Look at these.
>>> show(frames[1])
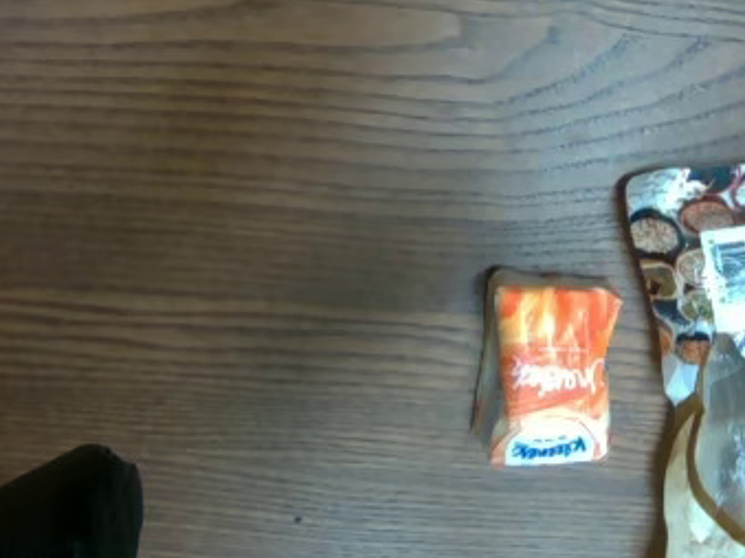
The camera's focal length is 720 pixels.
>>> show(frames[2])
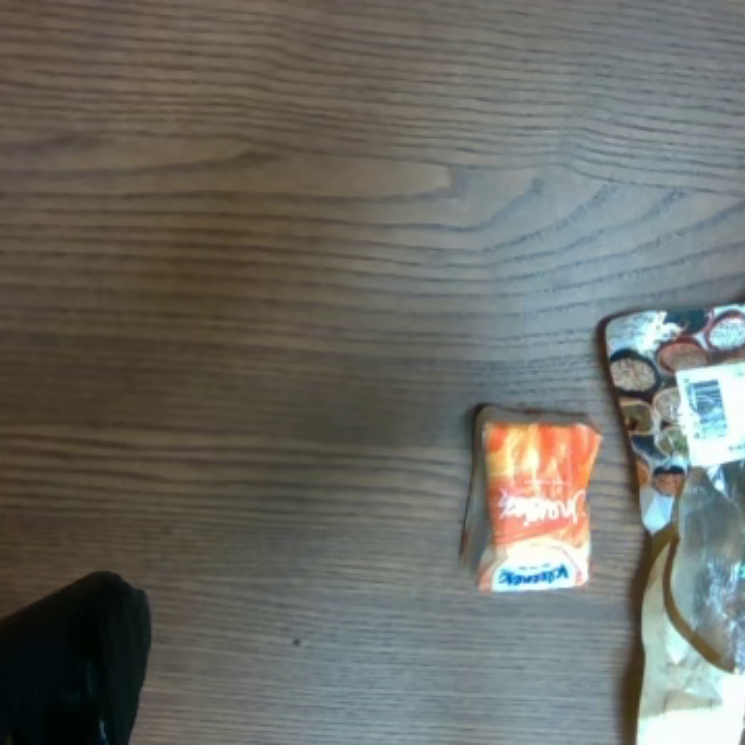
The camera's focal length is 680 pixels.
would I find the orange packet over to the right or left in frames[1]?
Right
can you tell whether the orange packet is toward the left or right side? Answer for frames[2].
Right
